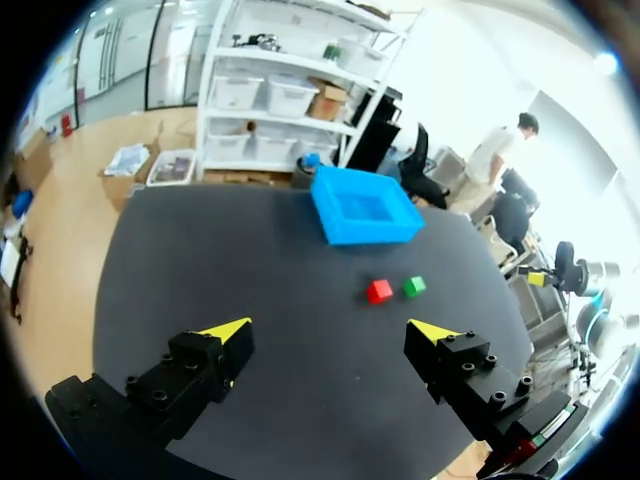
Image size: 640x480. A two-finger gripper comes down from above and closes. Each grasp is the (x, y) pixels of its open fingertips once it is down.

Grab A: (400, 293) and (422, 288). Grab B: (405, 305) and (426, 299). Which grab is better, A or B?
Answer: A

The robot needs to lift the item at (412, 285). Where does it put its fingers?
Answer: [[405, 279], [414, 300]]

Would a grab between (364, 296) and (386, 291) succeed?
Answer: Yes

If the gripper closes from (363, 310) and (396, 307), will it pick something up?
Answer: No

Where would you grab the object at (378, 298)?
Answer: [[367, 281], [382, 308]]

